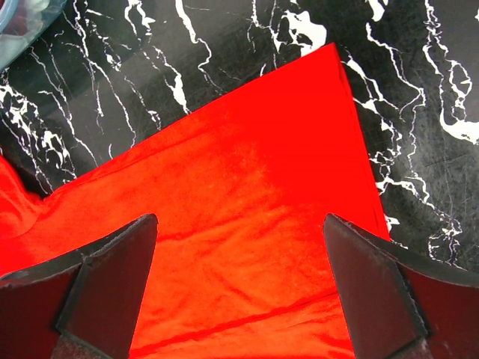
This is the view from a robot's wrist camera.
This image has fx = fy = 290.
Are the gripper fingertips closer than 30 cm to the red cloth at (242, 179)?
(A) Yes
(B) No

(A)

